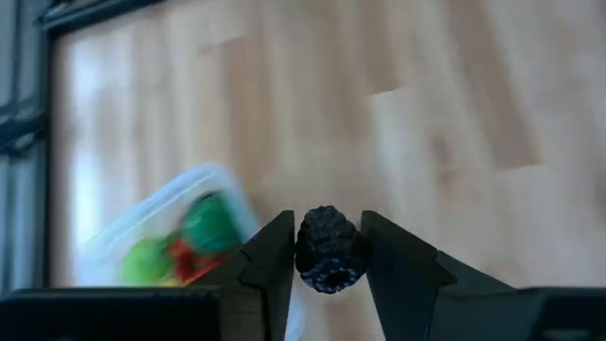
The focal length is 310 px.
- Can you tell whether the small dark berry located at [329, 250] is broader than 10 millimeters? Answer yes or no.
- yes
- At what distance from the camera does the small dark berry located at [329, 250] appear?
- 93 millimeters
